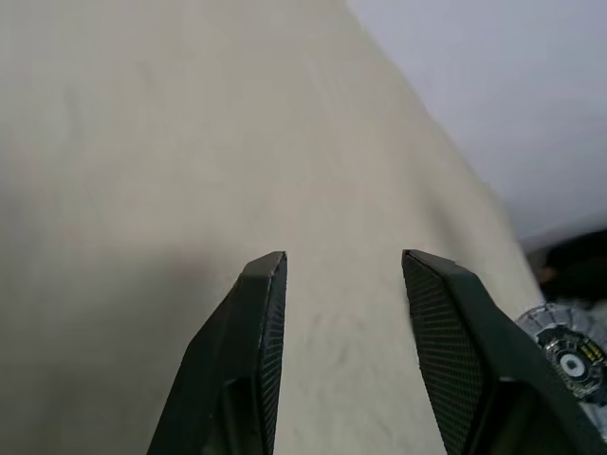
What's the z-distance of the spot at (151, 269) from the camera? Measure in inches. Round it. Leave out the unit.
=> 5
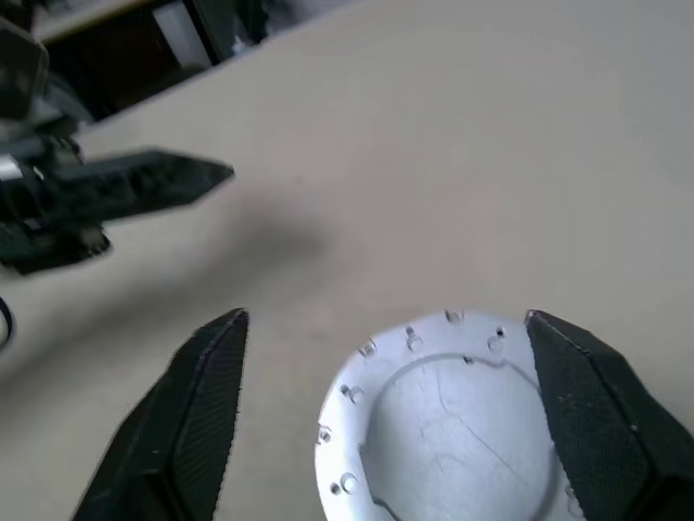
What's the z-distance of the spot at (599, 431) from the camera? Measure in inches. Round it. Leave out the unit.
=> 3
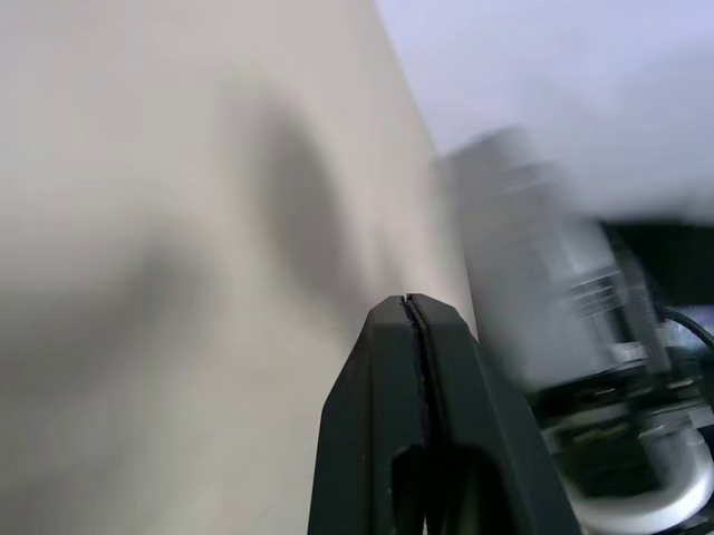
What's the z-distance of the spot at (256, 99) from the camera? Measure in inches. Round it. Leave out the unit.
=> 8
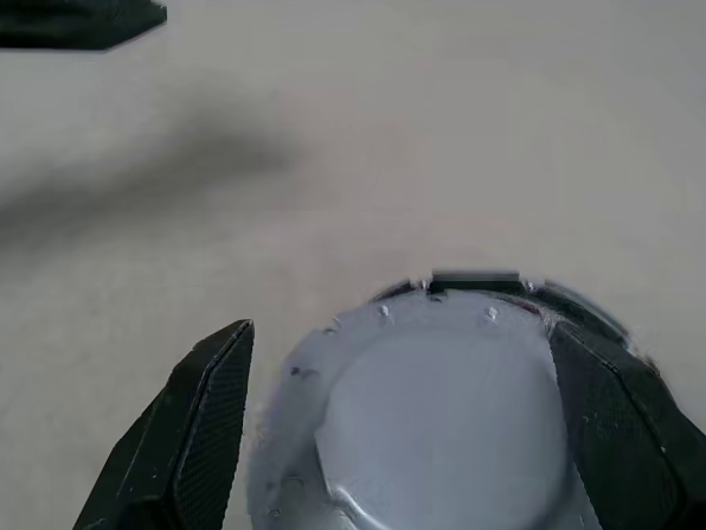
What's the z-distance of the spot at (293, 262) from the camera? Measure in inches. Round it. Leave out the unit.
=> 6
